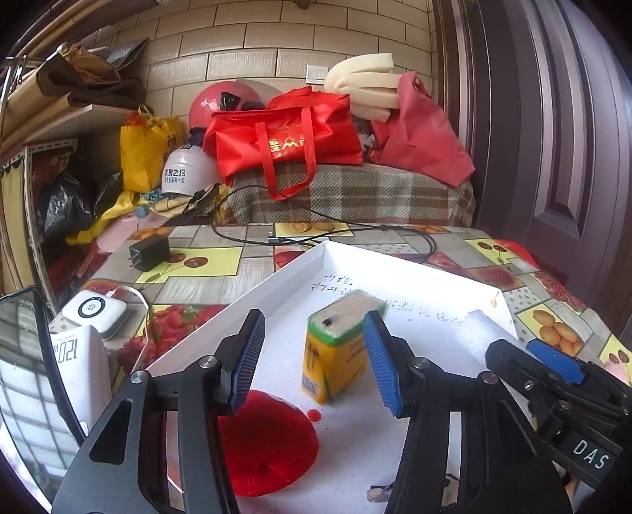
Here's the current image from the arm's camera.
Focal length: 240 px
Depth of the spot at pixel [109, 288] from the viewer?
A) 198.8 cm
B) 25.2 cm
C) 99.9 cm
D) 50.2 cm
B

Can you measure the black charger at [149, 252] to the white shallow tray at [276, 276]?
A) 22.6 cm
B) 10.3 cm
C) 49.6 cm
A

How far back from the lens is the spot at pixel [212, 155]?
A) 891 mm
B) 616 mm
B

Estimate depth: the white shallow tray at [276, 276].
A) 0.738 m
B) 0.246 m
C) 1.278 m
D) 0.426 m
B

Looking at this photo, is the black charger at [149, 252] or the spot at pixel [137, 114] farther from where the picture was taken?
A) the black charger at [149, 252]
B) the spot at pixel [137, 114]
B

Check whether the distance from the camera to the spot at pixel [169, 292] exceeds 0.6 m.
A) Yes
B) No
B

